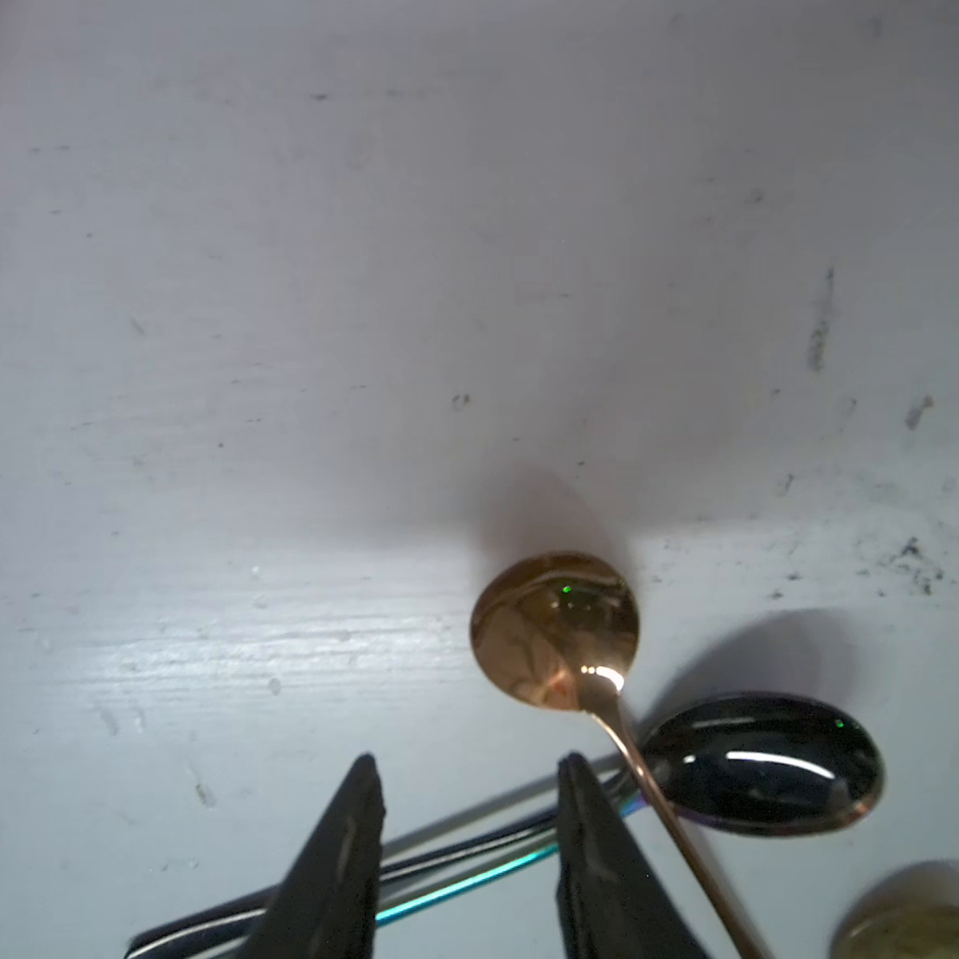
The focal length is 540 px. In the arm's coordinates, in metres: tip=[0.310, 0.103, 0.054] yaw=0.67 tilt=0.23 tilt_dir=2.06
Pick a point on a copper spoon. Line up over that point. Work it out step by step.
Copper spoon: pixel (556, 637)
Where the gripper would land: (455, 648)
Gap right in the image ≈ 0.023 m
Gap up in the image ≈ 0.008 m
Image right, in the arm's axes = (cos(yaw), sin(yaw)) = (cos(0.67), sin(0.67)) = (0.784, 0.621)
Image up, in the arm's axes = (-sin(yaw), cos(yaw)) = (-0.621, 0.784)
Move = gap right × image right + gap up × image up = 0.023 × (0.784, 0.621) + 0.008 × (-0.621, 0.784) = (0.013, 0.021) m
New position = tip + move = (0.310, 0.103) + (0.013, 0.021) = (0.323, 0.124) m
Distance to move = √(0.013² + 0.021²) = 0.025 m
Lined up already (within 0.02 m)? 0.025 ≥ 0.02, so no
